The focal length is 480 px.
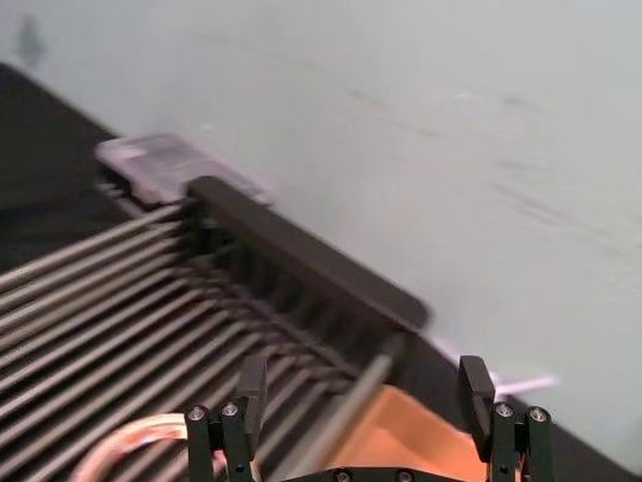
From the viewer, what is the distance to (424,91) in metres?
0.347

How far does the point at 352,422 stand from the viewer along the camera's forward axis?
273 millimetres

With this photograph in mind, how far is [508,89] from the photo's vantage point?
31.1cm

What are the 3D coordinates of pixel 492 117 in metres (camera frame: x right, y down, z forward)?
(0.120, -0.086, 0.324)

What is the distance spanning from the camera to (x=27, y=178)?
0.489 metres

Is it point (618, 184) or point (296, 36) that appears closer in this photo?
point (618, 184)

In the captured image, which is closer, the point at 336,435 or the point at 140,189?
the point at 336,435

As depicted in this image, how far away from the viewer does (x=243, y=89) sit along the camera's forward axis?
45.4 centimetres

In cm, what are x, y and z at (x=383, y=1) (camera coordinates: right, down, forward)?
(4.6, -17.6, 34.2)

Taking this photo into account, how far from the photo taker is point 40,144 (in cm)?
55.0

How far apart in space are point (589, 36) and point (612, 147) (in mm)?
70

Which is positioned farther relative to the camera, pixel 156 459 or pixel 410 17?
pixel 410 17

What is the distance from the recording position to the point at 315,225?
0.462m

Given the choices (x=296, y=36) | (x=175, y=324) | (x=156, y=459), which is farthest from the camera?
(x=296, y=36)

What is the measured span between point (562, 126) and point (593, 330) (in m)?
0.152

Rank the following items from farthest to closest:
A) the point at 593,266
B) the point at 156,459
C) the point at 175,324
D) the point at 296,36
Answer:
the point at 296,36
the point at 175,324
the point at 593,266
the point at 156,459

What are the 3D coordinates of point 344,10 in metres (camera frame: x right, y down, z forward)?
(0.018, -0.179, 0.362)

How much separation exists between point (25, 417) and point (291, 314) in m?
0.181

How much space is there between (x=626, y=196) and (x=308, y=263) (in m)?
0.215

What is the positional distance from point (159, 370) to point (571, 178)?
310mm

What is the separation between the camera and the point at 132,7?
51.5 cm

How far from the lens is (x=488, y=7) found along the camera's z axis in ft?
0.986

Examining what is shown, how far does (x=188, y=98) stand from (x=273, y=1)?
0.509ft
